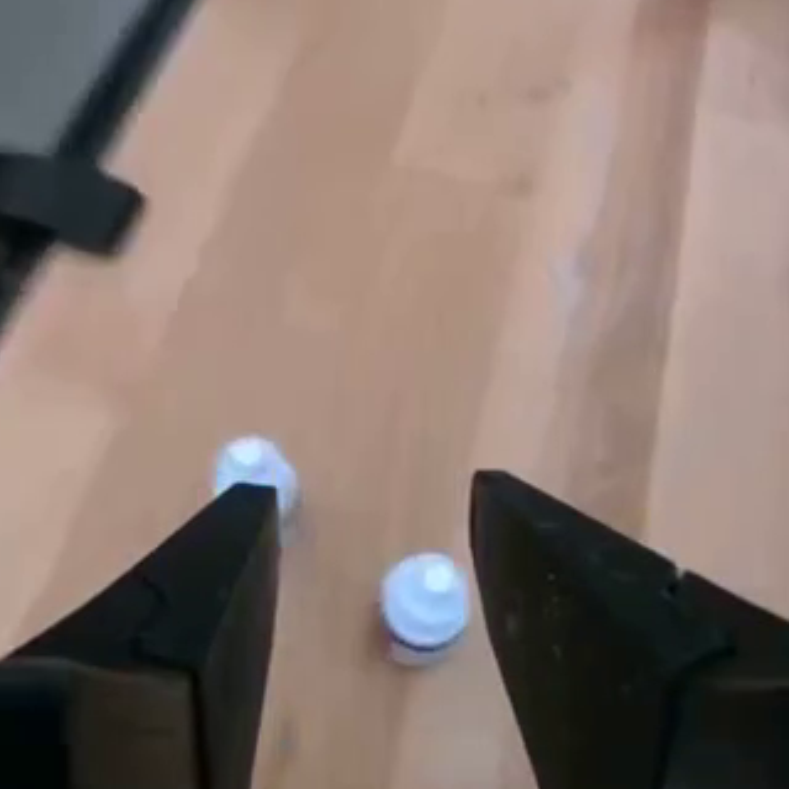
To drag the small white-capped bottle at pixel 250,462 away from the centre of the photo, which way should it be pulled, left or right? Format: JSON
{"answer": "left"}
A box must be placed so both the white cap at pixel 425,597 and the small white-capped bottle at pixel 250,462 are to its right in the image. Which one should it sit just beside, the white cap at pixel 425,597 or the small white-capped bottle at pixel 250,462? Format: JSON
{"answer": "the small white-capped bottle"}
